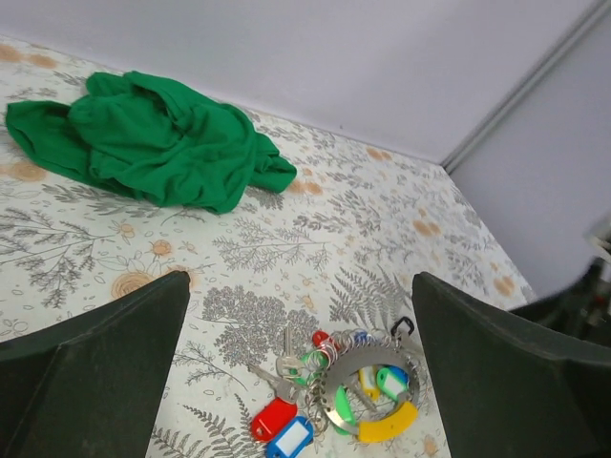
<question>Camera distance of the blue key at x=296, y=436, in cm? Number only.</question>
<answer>30.5</answer>
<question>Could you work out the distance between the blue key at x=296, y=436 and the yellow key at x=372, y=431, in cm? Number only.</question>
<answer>8.0</answer>
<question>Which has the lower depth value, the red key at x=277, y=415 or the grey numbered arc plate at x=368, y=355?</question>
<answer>red key</answer>
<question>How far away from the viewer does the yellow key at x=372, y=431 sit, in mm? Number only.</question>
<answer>341</answer>
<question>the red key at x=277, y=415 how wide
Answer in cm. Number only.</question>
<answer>2.1</answer>
